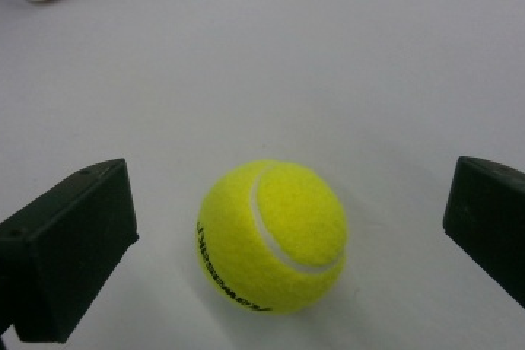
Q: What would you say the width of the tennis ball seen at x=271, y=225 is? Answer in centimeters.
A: 6.0 centimeters.
